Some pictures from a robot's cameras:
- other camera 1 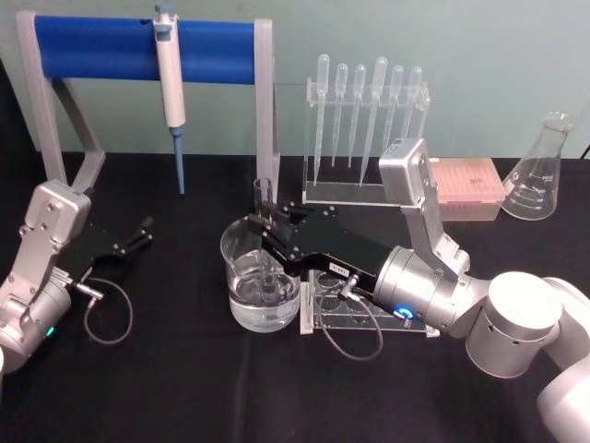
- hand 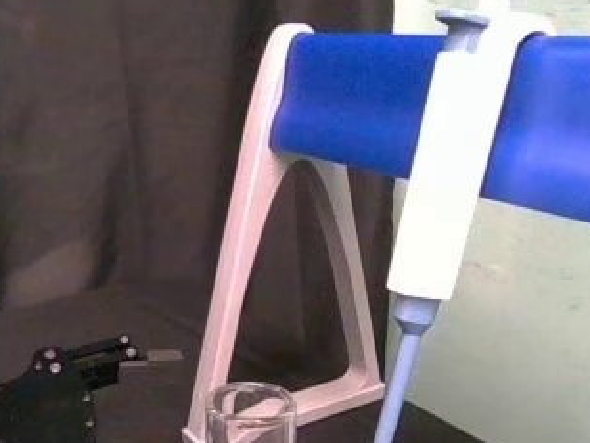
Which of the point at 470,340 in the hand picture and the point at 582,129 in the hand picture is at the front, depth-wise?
point at 582,129 in the hand picture

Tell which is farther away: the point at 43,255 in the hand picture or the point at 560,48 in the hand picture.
point at 43,255 in the hand picture

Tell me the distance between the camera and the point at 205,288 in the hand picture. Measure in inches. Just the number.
32.2

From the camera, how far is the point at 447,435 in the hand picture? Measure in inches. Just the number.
21.3

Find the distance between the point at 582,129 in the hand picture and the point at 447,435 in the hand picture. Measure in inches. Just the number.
11.6

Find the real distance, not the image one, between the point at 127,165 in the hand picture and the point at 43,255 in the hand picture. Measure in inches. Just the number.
5.1

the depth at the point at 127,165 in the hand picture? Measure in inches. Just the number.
31.1

